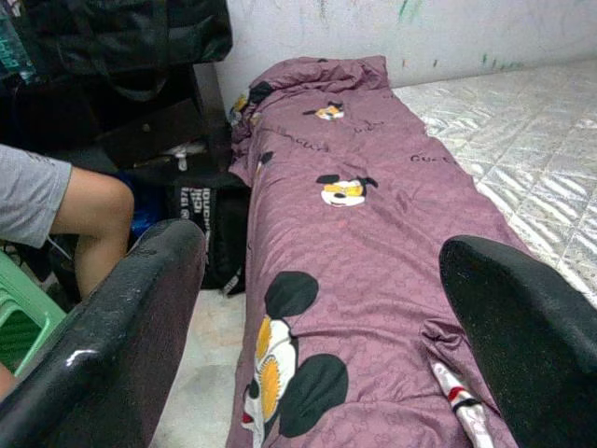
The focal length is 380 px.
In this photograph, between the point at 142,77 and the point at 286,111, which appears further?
the point at 286,111

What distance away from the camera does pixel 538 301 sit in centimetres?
6.6

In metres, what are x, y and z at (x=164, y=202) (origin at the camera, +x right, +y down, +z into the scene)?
(-0.430, -0.063, 1.209)

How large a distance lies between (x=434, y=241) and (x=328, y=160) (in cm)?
38.9

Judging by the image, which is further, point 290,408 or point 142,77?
point 142,77

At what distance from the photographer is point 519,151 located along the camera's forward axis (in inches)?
35.71

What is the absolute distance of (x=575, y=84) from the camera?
1249 millimetres

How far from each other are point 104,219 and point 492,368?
90.3 cm

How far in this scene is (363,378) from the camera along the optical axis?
0.441 m

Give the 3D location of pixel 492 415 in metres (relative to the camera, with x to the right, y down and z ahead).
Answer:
(0.178, 0.179, 0.346)

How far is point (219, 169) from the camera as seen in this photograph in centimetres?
118.5

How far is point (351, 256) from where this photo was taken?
24.80 inches

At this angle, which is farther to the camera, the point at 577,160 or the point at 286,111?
the point at 286,111

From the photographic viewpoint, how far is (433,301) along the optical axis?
1.709 feet

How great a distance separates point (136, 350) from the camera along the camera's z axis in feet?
0.204

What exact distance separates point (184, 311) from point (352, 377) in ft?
1.323

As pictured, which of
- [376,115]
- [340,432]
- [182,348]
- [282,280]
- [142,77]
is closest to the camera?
[182,348]

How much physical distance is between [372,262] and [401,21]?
1.094m

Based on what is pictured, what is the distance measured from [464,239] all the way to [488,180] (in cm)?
81.5

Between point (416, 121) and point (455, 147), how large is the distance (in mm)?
146

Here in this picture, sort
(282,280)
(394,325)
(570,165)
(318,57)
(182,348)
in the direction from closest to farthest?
(182,348), (394,325), (282,280), (570,165), (318,57)

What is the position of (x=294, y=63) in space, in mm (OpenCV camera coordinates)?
(-17, -561, 1335)

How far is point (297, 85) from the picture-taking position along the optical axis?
52.51 inches
